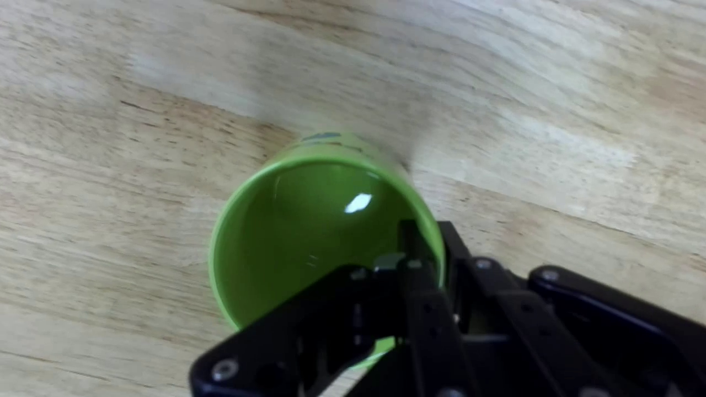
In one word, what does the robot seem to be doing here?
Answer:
Grasping
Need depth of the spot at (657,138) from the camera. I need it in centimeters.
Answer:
22.7 cm
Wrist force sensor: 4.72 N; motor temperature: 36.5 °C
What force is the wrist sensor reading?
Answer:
4.72 N
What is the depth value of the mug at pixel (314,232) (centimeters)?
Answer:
22.9 cm
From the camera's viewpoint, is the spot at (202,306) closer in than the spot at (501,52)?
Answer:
No
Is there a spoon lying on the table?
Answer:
No, there isn't.
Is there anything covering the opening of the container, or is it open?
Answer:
It is open at the top, with no lid on it.
